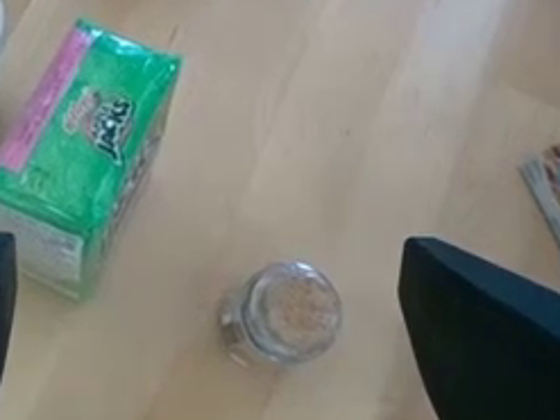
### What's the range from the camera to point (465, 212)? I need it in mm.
399 millimeters

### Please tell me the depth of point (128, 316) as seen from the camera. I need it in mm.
333 millimeters

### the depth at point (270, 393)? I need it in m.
0.346 meters

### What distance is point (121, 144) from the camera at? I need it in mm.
223 millimeters

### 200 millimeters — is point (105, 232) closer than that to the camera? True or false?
False

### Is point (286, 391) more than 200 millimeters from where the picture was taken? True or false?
True

